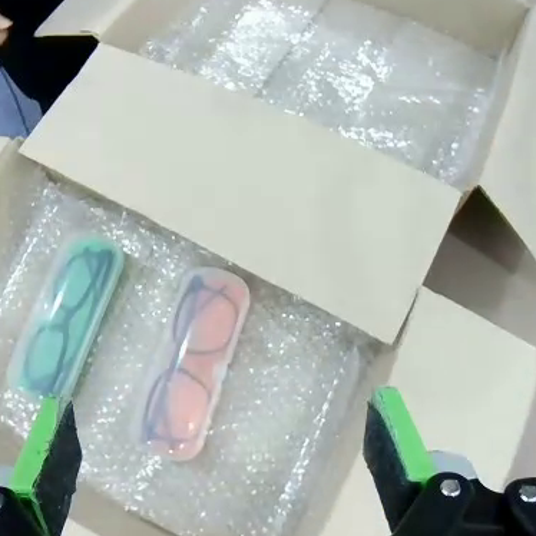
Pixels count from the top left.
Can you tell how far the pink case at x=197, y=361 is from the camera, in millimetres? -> ~447 millimetres
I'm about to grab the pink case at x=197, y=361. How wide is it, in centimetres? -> ~5.6 centimetres
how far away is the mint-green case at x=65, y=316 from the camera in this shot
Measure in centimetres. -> ~44.8 centimetres
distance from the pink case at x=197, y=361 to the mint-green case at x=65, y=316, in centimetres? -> ~12.4 centimetres
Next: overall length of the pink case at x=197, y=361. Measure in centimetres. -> ~16.9 centimetres
